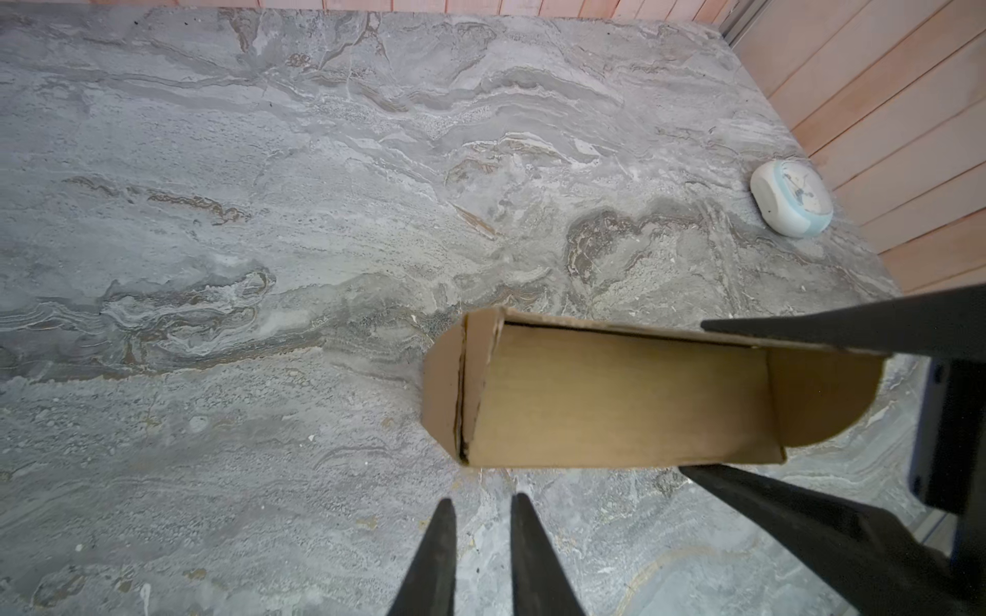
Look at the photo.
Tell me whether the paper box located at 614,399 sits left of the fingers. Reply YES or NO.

NO.

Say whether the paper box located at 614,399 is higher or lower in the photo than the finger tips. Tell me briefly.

In the photo, the paper box located at 614,399 appears higher than the finger tips.

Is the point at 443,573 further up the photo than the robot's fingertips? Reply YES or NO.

NO.

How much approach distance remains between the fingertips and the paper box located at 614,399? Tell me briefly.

The axial distance from the jaws to the paper box located at 614,399 is 1.9 in.

